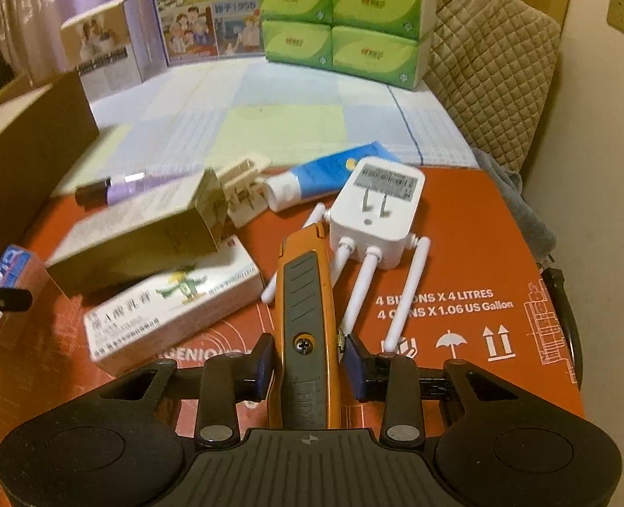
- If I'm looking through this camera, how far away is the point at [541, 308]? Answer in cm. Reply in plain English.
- Its depth is about 20.1 centimeters.
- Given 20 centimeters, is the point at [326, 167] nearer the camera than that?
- nope
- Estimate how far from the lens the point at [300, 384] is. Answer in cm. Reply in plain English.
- 11.8 centimeters from the camera.
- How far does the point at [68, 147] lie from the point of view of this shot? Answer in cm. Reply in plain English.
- Its depth is about 32.2 centimeters.
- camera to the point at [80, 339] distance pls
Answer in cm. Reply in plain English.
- It's roughly 19.3 centimeters from the lens.
